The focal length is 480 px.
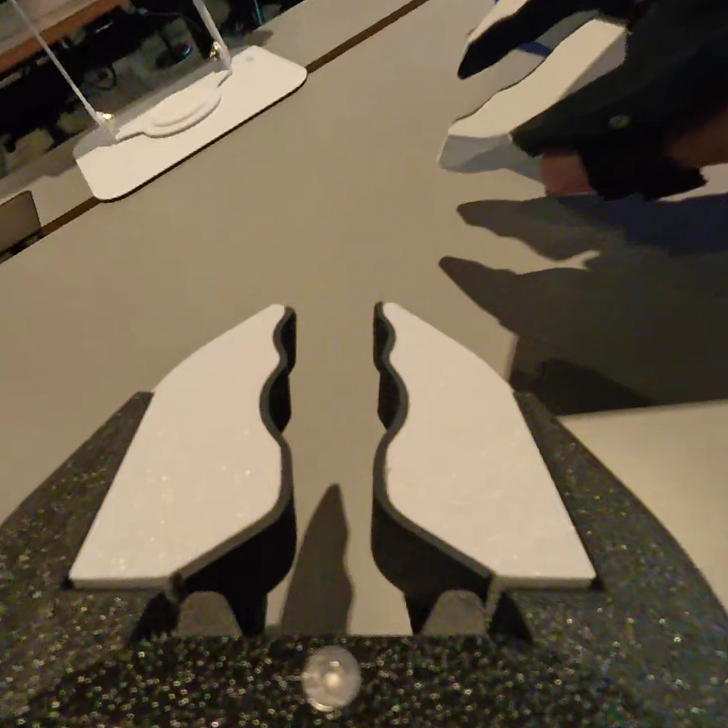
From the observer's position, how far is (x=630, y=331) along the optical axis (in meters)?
0.22

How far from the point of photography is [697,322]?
0.21 m

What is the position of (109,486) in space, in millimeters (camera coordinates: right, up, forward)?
(-40, -19, 73)

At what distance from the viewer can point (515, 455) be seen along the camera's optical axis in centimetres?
8.4

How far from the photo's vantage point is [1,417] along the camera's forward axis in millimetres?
284

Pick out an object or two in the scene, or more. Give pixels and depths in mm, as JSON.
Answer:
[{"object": "white sign stand", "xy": [191, 113], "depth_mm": 441}]

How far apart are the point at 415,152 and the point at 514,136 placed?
0.564 ft

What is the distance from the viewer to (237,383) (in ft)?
0.31

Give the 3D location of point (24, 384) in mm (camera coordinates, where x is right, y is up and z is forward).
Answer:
(-220, -13, 296)

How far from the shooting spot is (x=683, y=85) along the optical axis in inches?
5.26

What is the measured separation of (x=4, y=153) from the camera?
2693 mm

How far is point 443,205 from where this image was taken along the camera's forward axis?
292mm

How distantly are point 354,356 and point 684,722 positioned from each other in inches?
7.87

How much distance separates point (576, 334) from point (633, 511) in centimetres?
15.8
